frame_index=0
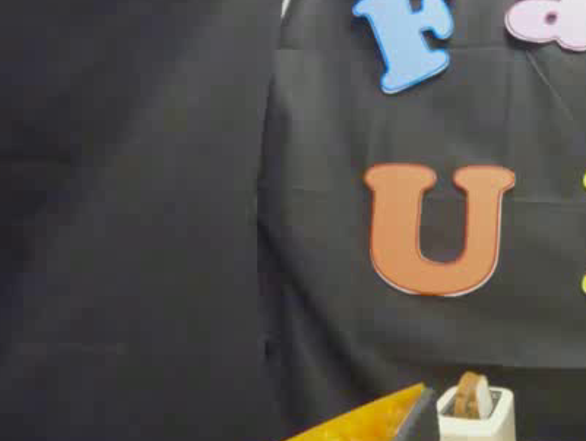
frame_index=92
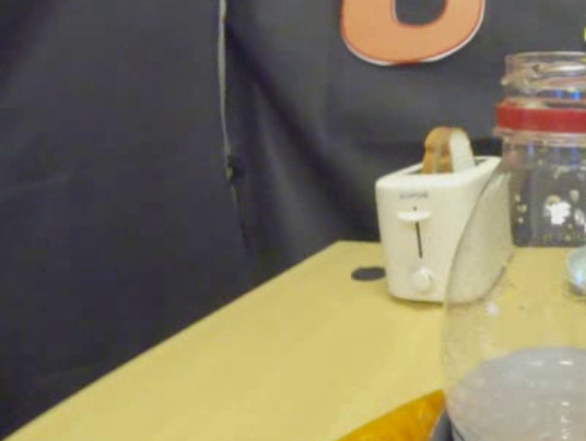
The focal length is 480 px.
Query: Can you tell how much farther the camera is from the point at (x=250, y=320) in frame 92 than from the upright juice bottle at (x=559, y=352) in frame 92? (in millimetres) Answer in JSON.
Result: {"estimate_mm": 530}
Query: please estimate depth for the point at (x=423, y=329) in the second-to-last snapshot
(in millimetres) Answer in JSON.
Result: {"estimate_mm": 949}
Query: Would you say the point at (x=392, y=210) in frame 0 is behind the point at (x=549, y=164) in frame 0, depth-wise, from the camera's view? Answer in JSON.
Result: {"estimate": true}
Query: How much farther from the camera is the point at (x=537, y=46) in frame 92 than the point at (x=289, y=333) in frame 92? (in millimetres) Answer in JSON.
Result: {"estimate_mm": 109}
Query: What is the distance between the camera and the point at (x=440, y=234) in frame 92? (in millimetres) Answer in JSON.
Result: {"estimate_mm": 495}
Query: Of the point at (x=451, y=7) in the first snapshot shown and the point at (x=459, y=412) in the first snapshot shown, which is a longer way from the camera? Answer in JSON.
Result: {"estimate": "point at (x=451, y=7) in the first snapshot shown"}
